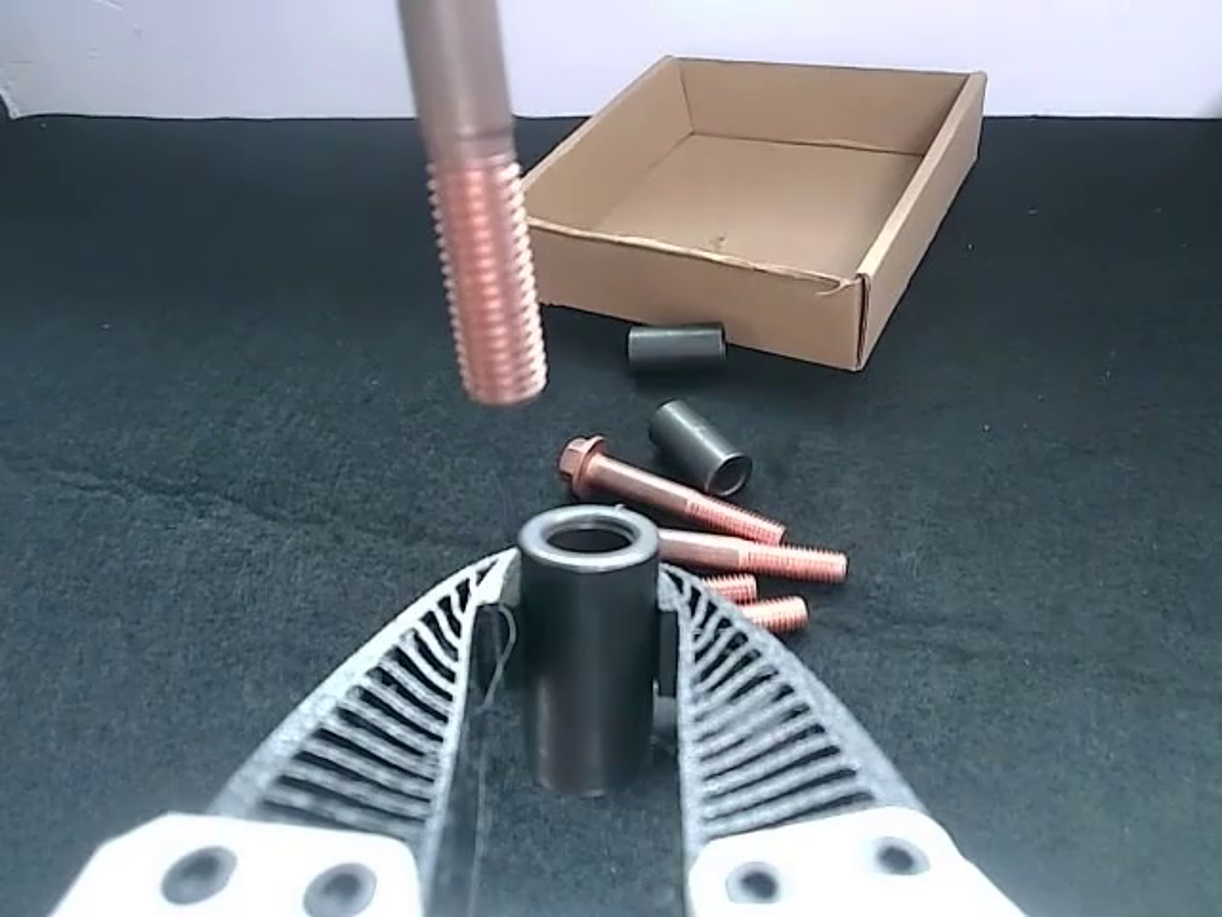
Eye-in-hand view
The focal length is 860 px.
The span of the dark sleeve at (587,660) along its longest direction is 42 millimeters.
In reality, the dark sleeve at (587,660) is 19 millimeters wide.
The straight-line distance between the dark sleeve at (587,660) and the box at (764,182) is 338 millimeters.
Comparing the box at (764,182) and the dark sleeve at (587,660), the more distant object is the box.
